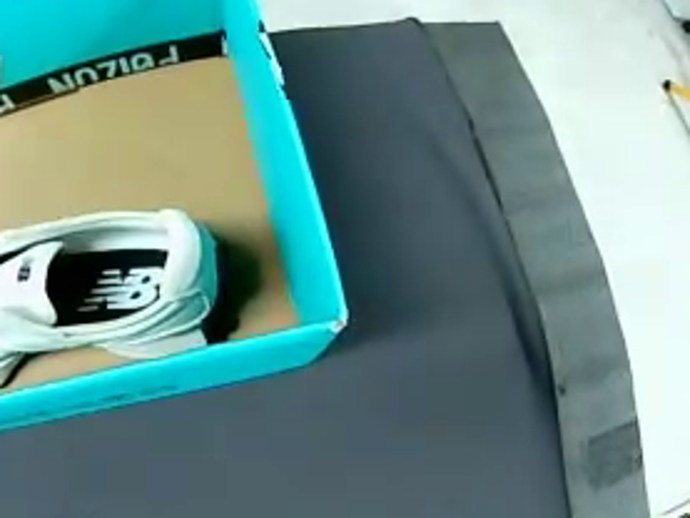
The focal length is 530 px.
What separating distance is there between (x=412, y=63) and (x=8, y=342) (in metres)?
0.413

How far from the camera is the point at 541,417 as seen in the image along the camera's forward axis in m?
0.396

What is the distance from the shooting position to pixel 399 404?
380 mm

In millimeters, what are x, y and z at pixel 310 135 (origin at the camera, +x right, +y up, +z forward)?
(-27, 105, 434)

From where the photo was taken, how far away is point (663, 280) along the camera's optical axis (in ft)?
4.540

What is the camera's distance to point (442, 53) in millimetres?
488

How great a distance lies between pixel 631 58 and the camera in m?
1.643

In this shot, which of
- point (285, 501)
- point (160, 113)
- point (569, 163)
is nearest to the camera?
point (285, 501)

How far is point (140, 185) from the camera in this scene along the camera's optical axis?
394 millimetres

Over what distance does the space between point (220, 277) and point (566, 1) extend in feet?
6.220

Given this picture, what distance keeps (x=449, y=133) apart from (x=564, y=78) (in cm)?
134.7

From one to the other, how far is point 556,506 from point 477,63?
1.354 feet

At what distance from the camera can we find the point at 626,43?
1.666 m

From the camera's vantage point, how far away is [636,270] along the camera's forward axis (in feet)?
4.510

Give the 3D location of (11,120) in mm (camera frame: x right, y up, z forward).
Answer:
(-292, 140, 394)

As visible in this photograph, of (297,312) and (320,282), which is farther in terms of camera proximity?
(297,312)

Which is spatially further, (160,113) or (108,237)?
(160,113)
